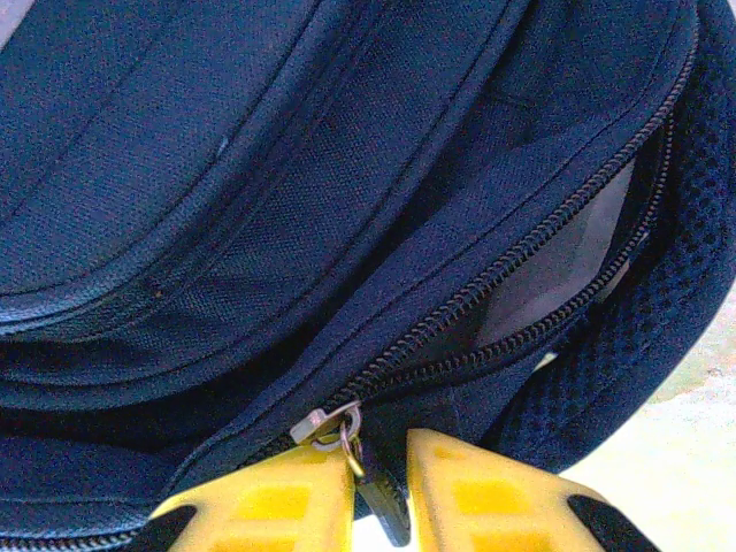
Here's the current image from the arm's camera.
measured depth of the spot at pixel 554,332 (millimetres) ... 97
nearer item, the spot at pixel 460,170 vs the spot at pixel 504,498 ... spot at pixel 504,498
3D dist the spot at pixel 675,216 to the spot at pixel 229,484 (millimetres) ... 112
